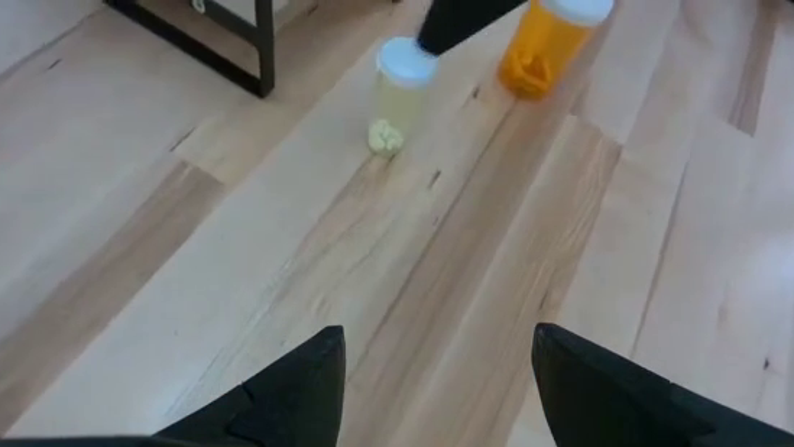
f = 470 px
Operator: sideways and vertical correction to aim the gripper at the orange bottle (cm)? Use signs: + is right and down.
Robot: (7.9, -9.2)
Operator: Give the along-axis distance from the fingertip plane to the white cap at (407, 62). I need it in cm.
Robot: 13.4
Operator: what correction lines the end effector up with the white cap at (407, 62)? horizontal and vertical
I need it in cm. Use signs: + is right and down.
Robot: (-0.6, -7.0)
